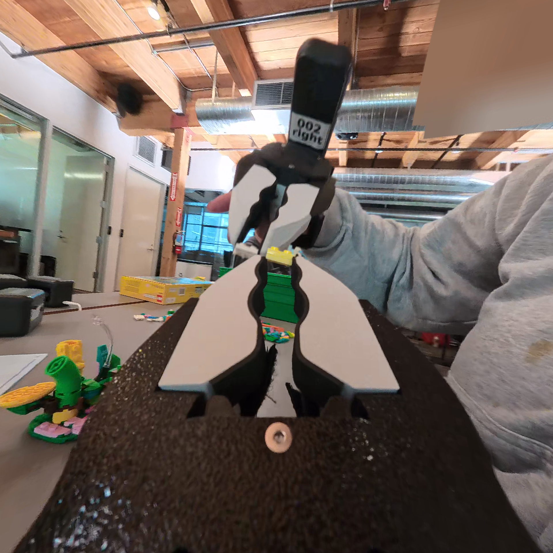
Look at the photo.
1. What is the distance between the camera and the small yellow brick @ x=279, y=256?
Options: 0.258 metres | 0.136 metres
0.136 metres
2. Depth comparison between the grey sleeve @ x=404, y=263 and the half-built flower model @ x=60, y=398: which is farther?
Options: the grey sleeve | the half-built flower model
the grey sleeve
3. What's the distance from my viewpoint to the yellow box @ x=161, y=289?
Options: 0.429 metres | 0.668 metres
0.668 metres
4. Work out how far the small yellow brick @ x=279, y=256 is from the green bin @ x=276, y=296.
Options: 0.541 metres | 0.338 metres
0.541 metres
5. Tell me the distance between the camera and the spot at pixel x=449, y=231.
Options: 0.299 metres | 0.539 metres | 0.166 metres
0.299 metres
